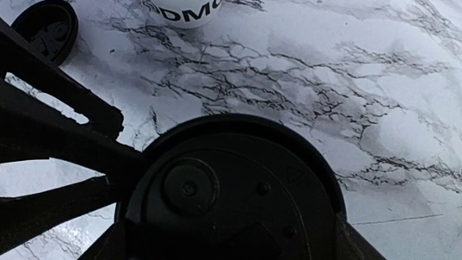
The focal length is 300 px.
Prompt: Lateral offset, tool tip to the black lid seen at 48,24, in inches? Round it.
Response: Maybe 7 inches to the left.

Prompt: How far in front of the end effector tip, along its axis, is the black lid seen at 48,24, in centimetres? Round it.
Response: Around 21 centimetres to go.

